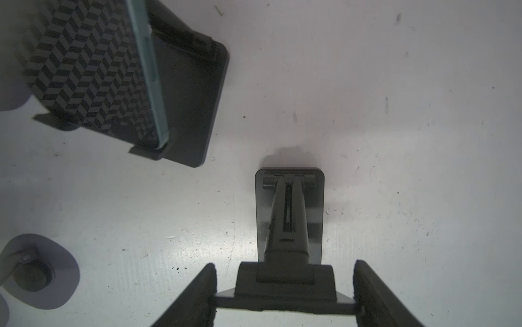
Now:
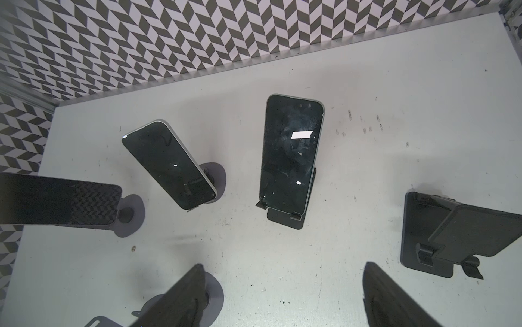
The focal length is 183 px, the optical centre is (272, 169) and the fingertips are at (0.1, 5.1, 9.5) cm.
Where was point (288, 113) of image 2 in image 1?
out of view
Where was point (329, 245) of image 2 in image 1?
[246, 192]
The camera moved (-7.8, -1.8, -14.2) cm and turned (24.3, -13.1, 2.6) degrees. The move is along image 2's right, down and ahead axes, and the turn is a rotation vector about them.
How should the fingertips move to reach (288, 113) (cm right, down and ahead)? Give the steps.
Match in image 1: out of view, so can't triangulate
Estimated depth ≈ 21.9 cm
Right of the camera ≈ 1.9 cm
Down from the camera ≈ -6.3 cm
From the fingertips = (right, down, depth) - fingertips = (1.9, -6.3, 21.9) - (0.1, 5.1, 9.5) = (1.8, -11.4, 12.4) cm
Between the fingers? no
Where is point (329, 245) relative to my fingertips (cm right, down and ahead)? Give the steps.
Match in image 1: (246, 192)
Lens distortion: small, but non-square pixels can throw off triangulation
Estimated depth ≈ 31.5 cm
Right of the camera ≈ 9.9 cm
Down from the camera ≈ 12.2 cm
From the fingertips = (right, down, depth) - fingertips = (9.9, 12.2, 31.5) - (0.1, 5.1, 9.5) = (9.8, 7.1, 22.0) cm
Between the fingers? no
